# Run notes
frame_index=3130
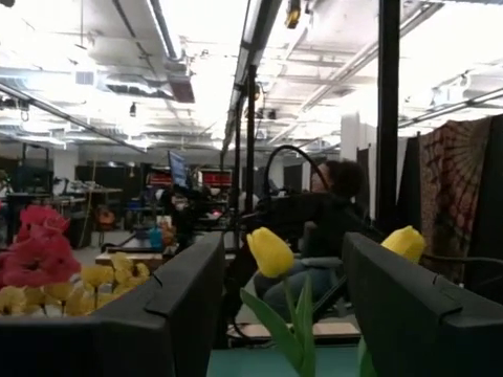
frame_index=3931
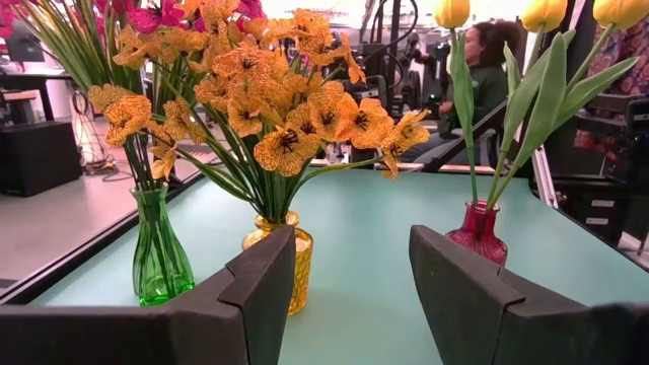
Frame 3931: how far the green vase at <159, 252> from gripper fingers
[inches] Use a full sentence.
Measured from the fingertips, the green vase at <159, 252> is 12.1 inches away.
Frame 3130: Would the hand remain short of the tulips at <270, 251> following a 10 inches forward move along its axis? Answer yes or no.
No.
